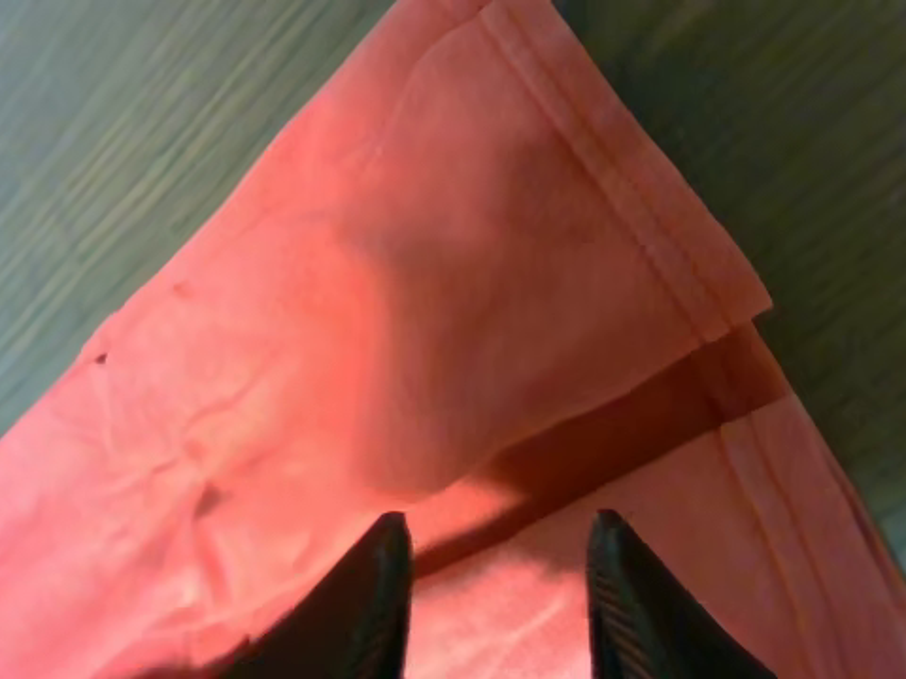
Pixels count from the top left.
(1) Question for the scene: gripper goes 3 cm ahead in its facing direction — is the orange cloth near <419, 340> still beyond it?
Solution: yes
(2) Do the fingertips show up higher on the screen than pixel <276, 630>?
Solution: yes
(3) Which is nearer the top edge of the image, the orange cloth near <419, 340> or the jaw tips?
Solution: the orange cloth near <419, 340>
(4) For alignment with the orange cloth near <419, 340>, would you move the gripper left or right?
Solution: left
